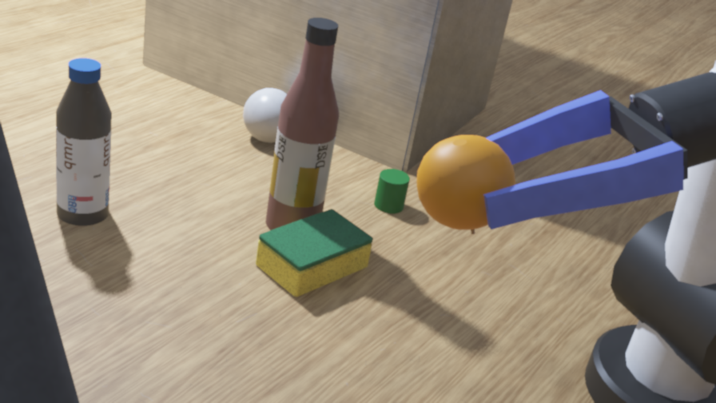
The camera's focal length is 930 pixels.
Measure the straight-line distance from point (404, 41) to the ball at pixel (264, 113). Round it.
19 centimeters
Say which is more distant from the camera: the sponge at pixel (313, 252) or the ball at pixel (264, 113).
the ball
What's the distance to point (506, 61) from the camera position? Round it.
154 centimeters
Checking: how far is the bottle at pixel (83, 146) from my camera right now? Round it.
90 centimeters
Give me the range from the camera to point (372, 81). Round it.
112 centimeters
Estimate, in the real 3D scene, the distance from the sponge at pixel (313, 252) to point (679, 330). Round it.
34 centimeters
